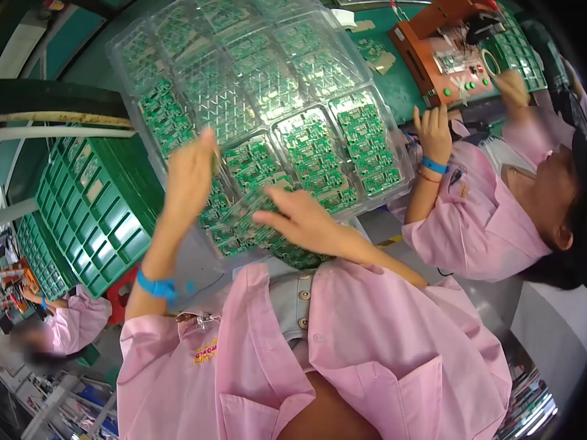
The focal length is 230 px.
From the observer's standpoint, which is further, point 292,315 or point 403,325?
point 292,315

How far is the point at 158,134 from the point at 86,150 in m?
0.23

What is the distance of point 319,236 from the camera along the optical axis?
253 millimetres

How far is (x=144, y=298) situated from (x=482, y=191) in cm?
60.2

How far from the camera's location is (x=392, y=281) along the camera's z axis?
0.702 ft

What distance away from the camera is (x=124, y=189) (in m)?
0.36

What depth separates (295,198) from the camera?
251 mm

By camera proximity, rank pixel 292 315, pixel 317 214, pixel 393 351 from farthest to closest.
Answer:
pixel 317 214
pixel 292 315
pixel 393 351

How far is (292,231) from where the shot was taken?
252mm

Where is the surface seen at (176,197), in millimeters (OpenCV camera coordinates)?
(-119, -24, 209)

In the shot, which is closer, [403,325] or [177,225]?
[403,325]

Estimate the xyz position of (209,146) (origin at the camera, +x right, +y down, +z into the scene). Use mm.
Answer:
(-85, -77, 215)

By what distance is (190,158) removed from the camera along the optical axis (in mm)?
205

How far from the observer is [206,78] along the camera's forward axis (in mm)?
319

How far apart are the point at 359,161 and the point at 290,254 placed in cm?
19.1

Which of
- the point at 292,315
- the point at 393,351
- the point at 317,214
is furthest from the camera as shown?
the point at 317,214

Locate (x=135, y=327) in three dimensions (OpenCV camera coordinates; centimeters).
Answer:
(-20.7, 14.4, 22.2)

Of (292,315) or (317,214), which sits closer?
(292,315)

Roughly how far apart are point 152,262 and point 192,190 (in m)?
0.10

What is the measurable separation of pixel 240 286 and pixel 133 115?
349mm

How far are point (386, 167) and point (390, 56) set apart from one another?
0.31m

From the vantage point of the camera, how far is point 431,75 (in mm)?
363

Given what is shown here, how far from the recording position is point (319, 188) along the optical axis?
14.52 inches
